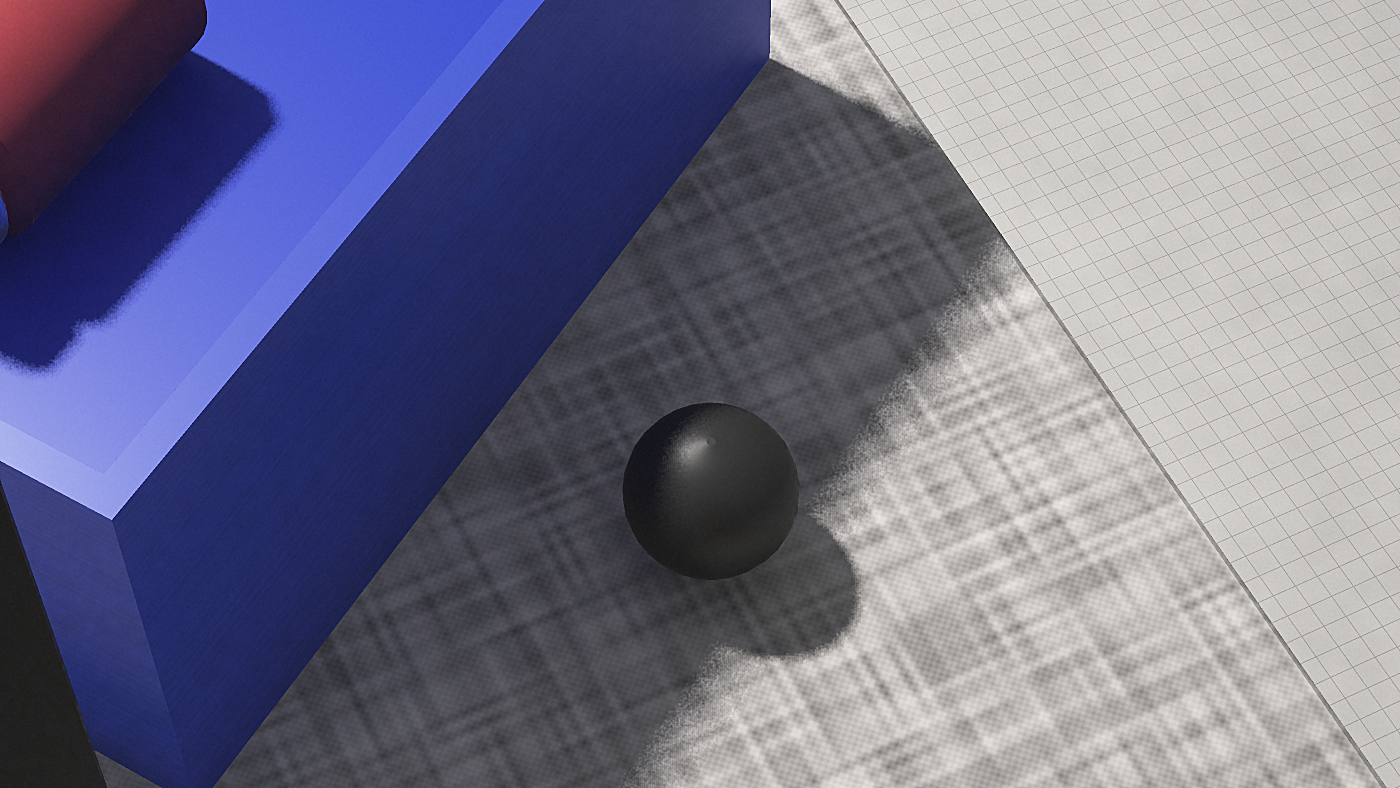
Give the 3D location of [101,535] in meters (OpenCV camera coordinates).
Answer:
(-0.117, 0.028, 0.586)

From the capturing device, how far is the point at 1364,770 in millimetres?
681

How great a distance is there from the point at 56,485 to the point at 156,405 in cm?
15.4

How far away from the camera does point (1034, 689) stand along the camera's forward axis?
0.69 meters

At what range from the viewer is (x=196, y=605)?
0.63 meters

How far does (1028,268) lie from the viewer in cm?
153.3

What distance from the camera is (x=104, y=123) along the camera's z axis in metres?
0.75

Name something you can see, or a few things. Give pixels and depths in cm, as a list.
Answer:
- ball (711,491): 67.9 cm

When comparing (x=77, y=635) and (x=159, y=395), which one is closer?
(x=77, y=635)

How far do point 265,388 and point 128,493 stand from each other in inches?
1.74

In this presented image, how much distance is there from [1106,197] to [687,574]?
90.4 centimetres

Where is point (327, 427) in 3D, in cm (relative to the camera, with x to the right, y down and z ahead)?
(-8.1, 0.7, 64.9)

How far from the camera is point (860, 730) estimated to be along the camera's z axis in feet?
2.25

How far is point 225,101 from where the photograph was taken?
0.79 m

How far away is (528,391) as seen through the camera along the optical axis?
741 millimetres

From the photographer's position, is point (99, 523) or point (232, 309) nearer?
point (99, 523)

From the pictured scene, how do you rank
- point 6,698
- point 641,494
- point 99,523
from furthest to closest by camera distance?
1. point 641,494
2. point 99,523
3. point 6,698

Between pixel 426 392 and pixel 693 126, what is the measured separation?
0.12 meters
